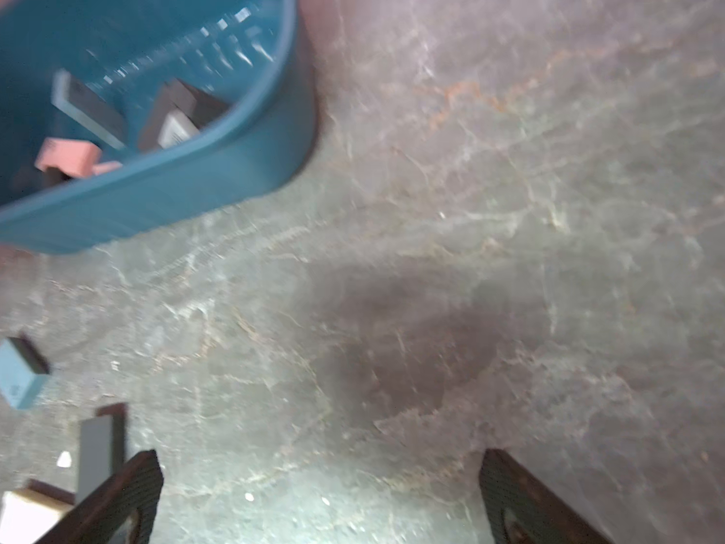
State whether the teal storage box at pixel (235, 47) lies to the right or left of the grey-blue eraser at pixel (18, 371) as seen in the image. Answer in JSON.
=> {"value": "right"}
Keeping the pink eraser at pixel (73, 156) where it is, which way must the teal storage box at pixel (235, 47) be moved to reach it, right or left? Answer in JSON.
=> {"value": "left"}
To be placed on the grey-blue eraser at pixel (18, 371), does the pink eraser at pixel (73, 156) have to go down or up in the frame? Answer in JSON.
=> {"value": "down"}
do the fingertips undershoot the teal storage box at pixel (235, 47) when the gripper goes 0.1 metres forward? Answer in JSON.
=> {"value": true}
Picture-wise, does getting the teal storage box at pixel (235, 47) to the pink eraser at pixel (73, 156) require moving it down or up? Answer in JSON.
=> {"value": "down"}
